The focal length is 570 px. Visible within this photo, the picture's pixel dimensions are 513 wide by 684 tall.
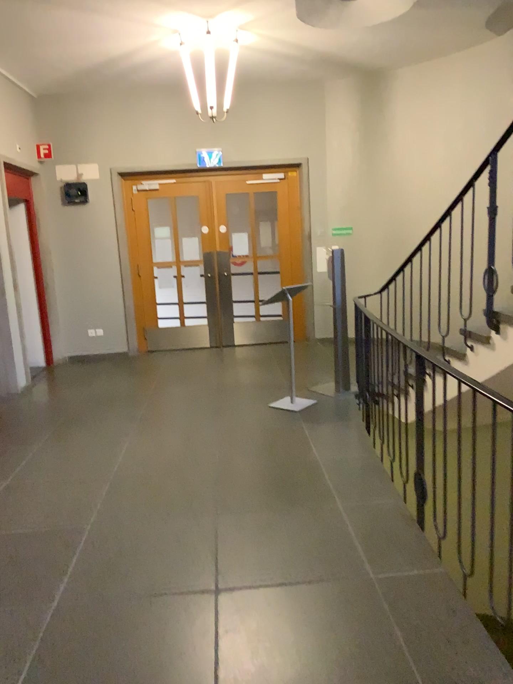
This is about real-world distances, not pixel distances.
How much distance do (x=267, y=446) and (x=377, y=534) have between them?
139 centimetres

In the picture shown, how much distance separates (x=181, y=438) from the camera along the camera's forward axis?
4.36 m

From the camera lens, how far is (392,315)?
4828mm

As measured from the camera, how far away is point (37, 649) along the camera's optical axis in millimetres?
2154

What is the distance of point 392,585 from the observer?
242 centimetres

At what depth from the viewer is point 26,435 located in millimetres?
4602

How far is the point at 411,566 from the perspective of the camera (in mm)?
2551

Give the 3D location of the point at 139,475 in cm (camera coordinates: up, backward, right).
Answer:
(-92, -371, -76)

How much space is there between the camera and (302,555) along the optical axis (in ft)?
8.84

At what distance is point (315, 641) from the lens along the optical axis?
6.96ft

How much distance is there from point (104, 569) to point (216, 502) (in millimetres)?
788

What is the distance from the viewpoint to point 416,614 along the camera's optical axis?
2.23 m

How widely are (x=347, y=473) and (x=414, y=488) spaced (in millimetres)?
666

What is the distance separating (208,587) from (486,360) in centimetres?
220

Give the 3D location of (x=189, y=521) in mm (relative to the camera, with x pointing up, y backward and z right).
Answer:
(-1014, -3084, -357)

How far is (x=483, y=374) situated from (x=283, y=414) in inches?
71.5

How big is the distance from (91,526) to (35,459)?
1.24m

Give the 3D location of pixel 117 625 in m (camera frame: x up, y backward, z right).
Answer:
(-1.16, -2.27, -0.55)
